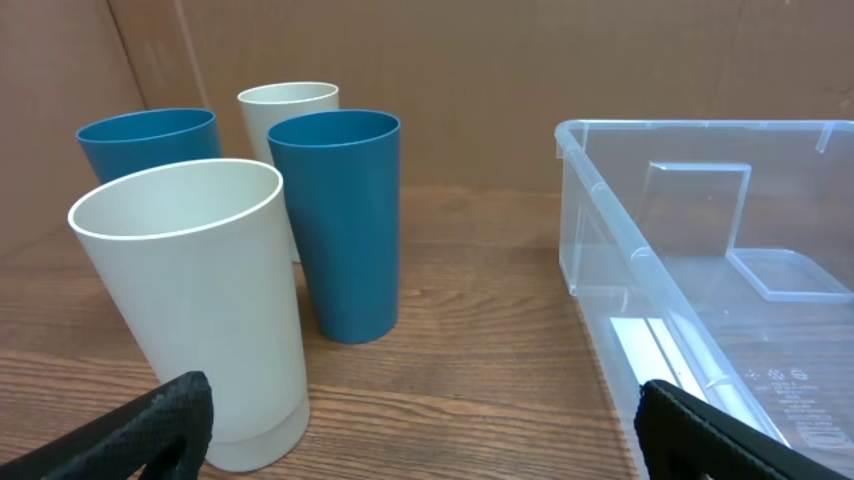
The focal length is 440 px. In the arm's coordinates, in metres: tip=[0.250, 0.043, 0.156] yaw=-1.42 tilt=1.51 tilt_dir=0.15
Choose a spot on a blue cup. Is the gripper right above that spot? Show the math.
Blue cup: pixel (336, 146)
Spot straight below the gripper: below the picture
Gap right in the picture ≈ -0.054 m
Gap up in the picture ≈ 0.182 m
Picture right, in the arm's axes = (cos(yaw), sin(yaw)) = (cos(-1.42), sin(-1.42)) = (0.150, -0.989)
Picture up, in the arm's axes = (-sin(yaw), cos(yaw)) = (0.989, 0.150)
Move = gap right × picture right + gap up × picture up = -0.054 × (0.150, -0.989) + 0.182 × (0.989, 0.150) = (0.172, 0.081) m
Target = tip + move = (0.250, 0.043) + (0.172, 0.081) = (0.422, 0.124) m
Distance to move = √(0.172² + 0.081²) = 0.190 m
Lined up (within 0.02 m)? 0.190 ≥ 0.02, so no
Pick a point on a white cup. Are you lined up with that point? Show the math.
White cup: pixel (184, 234)
Spot straight below the gripper: below the picture
Gap right in the picture ≈ -0.095 m
Gap up in the picture ≈ 0.081 m
Picture right, in the arm's axes = (cos(yaw), sin(yaw)) = (cos(-1.42), sin(-1.42)) = (0.150, -0.989)
Picture up, in the arm's axes = (-sin(yaw), cos(yaw)) = (0.989, 0.150)
Move = gap right × picture right + gap up × picture up = -0.095 × (0.150, -0.989) + 0.081 × (0.989, 0.150) = (0.066, 0.106) m
Target = tip + move = (0.250, 0.043) + (0.066, 0.106) = (0.316, 0.149) m
Distance to move = √(0.066² + 0.106²) = 0.125 m
Lined up (within 0.02 m)? 0.125 ≥ 0.02, so no
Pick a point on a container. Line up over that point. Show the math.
Container: pixel (707, 208)
Spot straight below the gripper: below the picture
Gap right in the picture ≈ 0.265 m
Gap up in the picture ≈ 0.308 m
Picture right, in the arm's axes = (cos(yaw), sin(yaw)) = (cos(-1.42), sin(-1.42)) = (0.150, -0.989)
Picture up, in the arm's axes = (-sin(yaw), cos(yaw)) = (0.989, 0.150)
Move = gap right × picture right + gap up × picture up = 0.265 × (0.150, -0.989) + 0.308 × (0.989, 0.150) = (0.344, -0.216) m
Target = tip + move = (0.250, 0.043) + (0.344, -0.216) = (0.594, -0.173) m
Distance to move = √(0.344² + (-0.216)²) = 0.406 m
Lined up before the move (within 0.02 m)? 0.406 ≥ 0.02, so no
